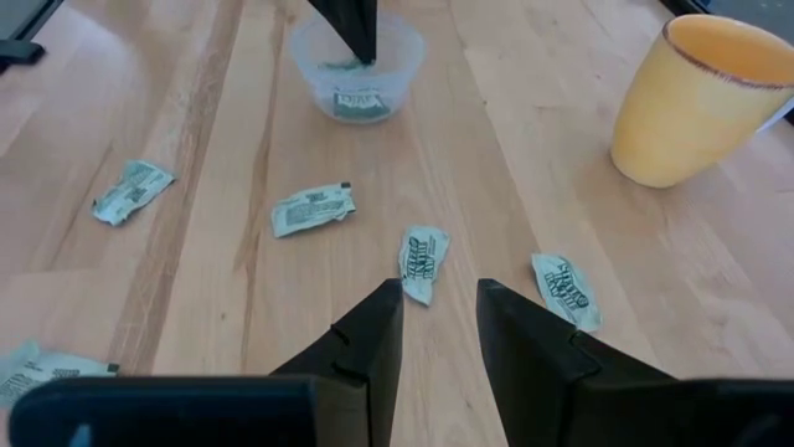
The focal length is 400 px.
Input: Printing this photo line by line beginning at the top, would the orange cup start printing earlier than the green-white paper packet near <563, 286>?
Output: yes
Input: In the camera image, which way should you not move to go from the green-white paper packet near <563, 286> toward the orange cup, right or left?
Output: left
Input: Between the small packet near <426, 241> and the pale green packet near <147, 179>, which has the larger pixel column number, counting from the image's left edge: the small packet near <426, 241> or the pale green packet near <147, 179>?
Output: the small packet
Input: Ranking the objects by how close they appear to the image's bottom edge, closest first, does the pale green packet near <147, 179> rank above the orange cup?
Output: yes
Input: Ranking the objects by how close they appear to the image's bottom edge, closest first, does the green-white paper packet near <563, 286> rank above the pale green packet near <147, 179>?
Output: yes
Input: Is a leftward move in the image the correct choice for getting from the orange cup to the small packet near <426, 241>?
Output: yes
